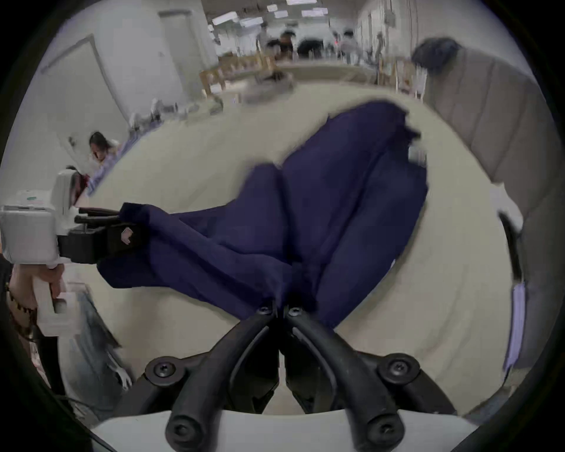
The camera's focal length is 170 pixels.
From the camera, how far is the spot at pixel (268,86) in cm? Just the number.
50.9
Please tell me the depth of the spot at pixel (276,84) as seen from the camera. I need it in cm. Just the number.
52.2
Determine whether the spot at pixel (326,82) is positioned at a distance of less than 30 centimeters from the camera.
no
Camera-to-spot at pixel (400,337) range in cm? Just the number.
11.3
